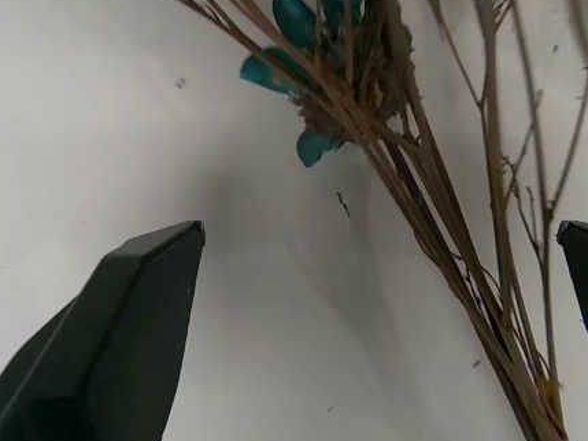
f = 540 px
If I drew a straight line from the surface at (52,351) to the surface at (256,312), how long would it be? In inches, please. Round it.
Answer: Roughly 3 inches.
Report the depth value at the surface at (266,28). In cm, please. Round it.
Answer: It's 13 centimetres away.
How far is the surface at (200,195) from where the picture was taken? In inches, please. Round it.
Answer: The surface at (200,195) sits about 6 inches away.
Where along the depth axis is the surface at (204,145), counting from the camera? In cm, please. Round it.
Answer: 14 centimetres from the camera.
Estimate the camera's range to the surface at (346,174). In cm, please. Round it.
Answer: Looks like 14 centimetres.
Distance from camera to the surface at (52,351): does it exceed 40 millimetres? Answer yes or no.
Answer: Yes
